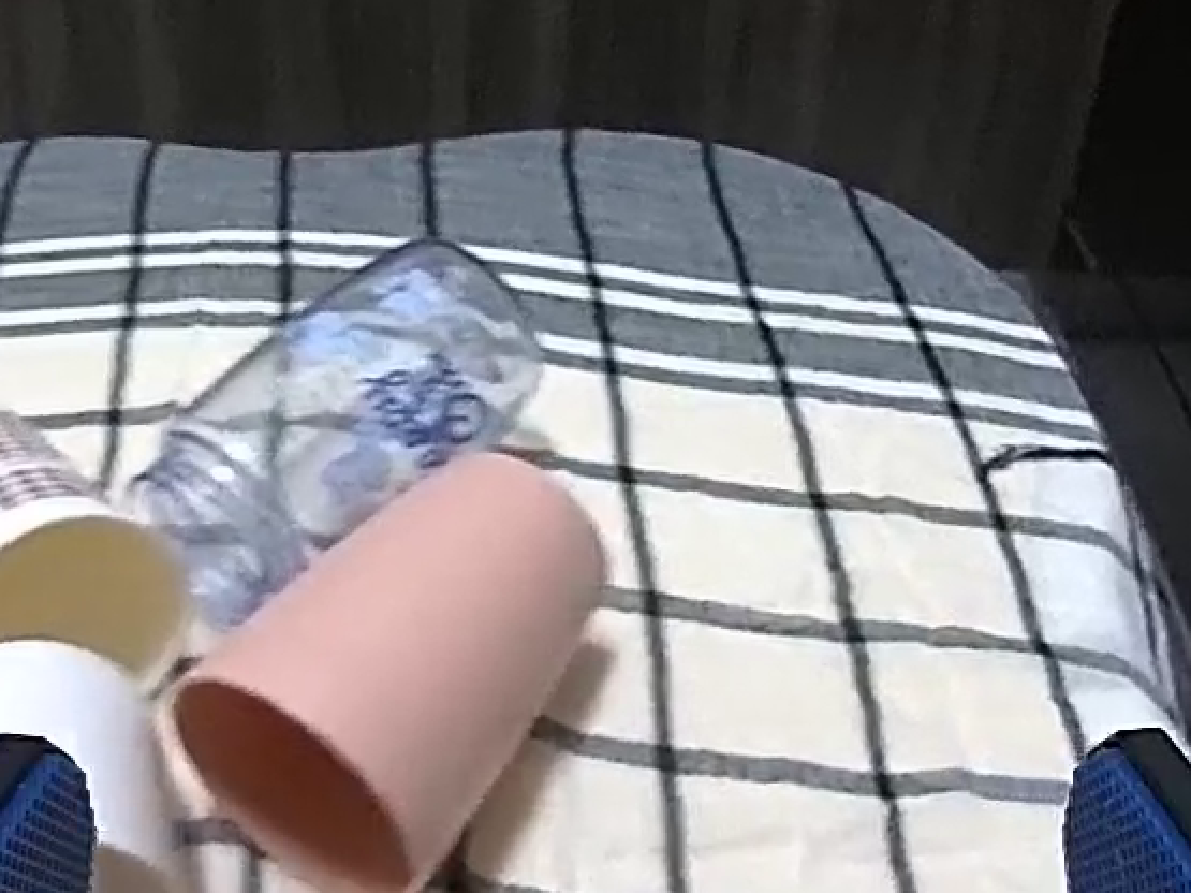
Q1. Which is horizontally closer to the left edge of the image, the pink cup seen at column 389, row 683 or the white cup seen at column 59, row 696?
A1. the white cup

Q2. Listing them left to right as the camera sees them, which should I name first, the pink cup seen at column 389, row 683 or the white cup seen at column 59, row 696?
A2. the white cup

